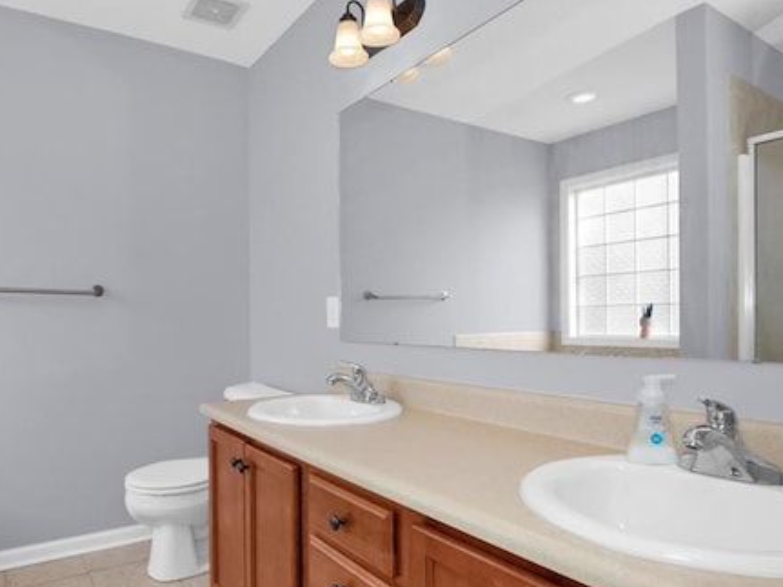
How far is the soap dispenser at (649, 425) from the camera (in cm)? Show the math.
Edges: (653, 374), (653, 465)
Actual size ≈ 16.6 cm
Size in pixels = 465 - 374 = 91 px
Focal length ≈ 550 px
Distance = focal length * actual size / size in pixels = 550 * 16.6 / 91 = 100.3 cm
